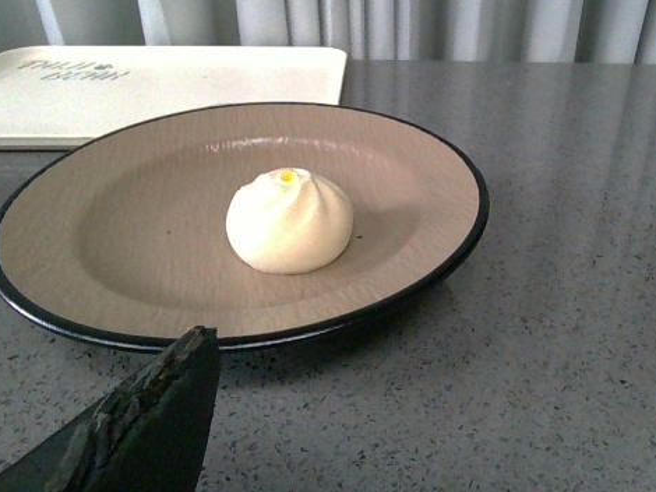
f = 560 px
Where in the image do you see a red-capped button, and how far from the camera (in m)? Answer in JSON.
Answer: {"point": null, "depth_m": null}
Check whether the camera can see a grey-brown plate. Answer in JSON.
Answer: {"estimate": true}
